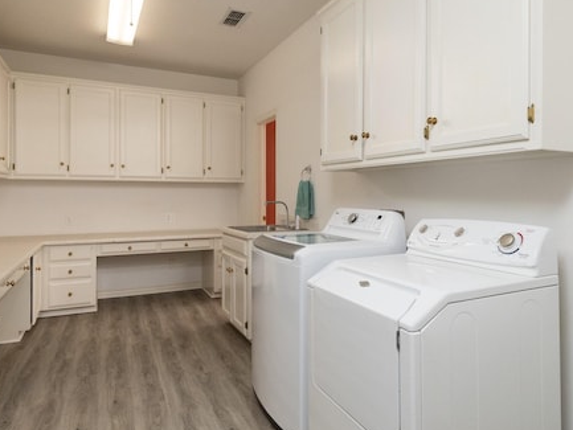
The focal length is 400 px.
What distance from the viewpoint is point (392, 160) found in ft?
6.32

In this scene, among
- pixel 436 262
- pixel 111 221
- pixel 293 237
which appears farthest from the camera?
pixel 111 221

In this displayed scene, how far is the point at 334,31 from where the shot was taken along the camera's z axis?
2.33 meters

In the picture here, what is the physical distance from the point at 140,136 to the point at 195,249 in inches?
53.3

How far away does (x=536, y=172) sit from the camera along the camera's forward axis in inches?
62.2

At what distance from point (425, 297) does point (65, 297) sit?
373 cm

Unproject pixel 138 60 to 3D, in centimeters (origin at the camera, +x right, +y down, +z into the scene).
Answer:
(-161, -169, 434)

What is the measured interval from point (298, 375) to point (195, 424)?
0.70 meters

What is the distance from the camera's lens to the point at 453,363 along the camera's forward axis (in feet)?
4.02

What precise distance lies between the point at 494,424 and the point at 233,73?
4.45 meters

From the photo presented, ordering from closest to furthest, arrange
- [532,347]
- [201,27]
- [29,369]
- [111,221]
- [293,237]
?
[532,347] → [293,237] → [29,369] → [201,27] → [111,221]

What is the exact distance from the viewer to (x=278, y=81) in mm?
3855

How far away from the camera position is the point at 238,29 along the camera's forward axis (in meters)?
3.50

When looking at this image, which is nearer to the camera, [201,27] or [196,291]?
[201,27]

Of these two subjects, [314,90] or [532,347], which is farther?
[314,90]

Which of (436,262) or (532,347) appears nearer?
(532,347)

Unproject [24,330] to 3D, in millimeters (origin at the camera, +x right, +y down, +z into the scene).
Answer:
(-2176, 954, 3435)

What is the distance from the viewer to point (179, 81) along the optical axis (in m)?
4.79

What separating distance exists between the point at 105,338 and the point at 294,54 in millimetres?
2921

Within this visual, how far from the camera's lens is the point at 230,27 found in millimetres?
3449

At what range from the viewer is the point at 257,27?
3.43m

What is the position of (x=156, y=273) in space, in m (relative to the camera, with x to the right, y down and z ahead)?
(-1.54, 0.69, 4.85)

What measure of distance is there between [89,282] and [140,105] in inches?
75.2
